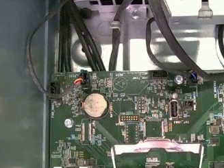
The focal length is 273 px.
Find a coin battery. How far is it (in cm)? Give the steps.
Position in the image: (94, 105)
Edges: (87, 95), (103, 116)
Span in pixels = √((103 − 87)² + (116 − 95)²) = 26 px
Real span ≈ 2.3 cm
Depth = focal length × real span ÷ span in pixels = 273 × 2.3 ÷ 26 = 24.1 cm
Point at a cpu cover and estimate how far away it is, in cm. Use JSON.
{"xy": [157, 148], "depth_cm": 22.6}
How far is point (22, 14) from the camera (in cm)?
19.2
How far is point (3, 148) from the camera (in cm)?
16.4
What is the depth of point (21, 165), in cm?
18.6
